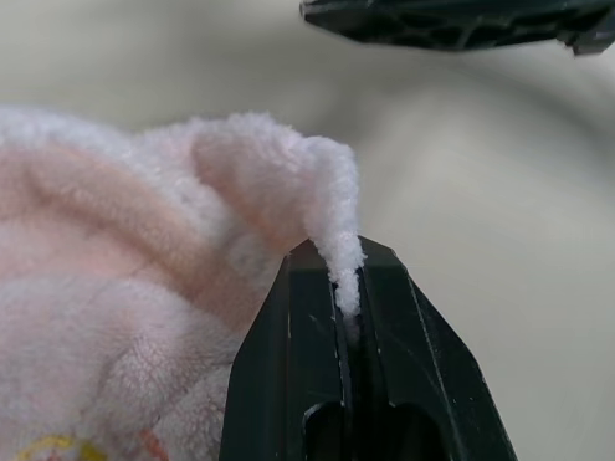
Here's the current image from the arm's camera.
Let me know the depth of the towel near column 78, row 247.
About 10.0 cm.
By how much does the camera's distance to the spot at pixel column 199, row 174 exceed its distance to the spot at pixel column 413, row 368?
About 4.6 cm.
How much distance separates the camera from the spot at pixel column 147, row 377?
About 8.7 cm.
